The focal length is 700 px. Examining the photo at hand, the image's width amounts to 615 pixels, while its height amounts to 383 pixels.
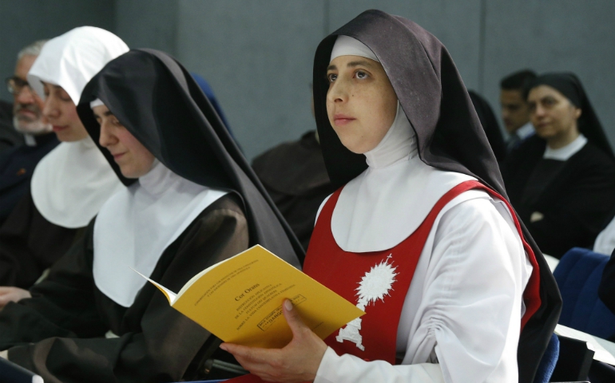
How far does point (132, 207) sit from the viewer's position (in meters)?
2.77

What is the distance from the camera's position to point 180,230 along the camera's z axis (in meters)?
2.43

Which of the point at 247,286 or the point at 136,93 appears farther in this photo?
the point at 136,93

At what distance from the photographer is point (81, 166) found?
353 centimetres

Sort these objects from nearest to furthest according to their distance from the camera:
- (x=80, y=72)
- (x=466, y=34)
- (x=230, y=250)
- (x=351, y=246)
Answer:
(x=351, y=246) < (x=230, y=250) < (x=80, y=72) < (x=466, y=34)

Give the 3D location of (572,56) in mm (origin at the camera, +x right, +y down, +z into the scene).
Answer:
(2628, -1344, 6945)

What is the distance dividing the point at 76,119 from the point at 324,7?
3680 millimetres

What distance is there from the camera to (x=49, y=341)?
7.54 feet

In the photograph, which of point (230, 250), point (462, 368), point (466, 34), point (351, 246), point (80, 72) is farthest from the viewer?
point (466, 34)

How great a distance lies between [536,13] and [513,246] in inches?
232

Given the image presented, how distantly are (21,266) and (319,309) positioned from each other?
88.0 inches

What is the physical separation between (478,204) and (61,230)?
234cm

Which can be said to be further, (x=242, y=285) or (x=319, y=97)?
(x=319, y=97)

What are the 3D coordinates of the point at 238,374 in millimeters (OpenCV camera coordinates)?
(-224, 595, 2273)

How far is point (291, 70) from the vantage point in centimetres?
650

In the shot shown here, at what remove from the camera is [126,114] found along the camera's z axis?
2.50 metres

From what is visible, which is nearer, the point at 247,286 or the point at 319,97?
the point at 247,286

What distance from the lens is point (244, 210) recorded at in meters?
2.44

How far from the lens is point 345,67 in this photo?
1.88 m

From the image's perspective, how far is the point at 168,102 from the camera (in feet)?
8.38

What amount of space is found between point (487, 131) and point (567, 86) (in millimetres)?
1022

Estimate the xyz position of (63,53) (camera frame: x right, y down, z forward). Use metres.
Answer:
(-1.15, -0.65, 3.30)

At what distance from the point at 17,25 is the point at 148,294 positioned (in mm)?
4835
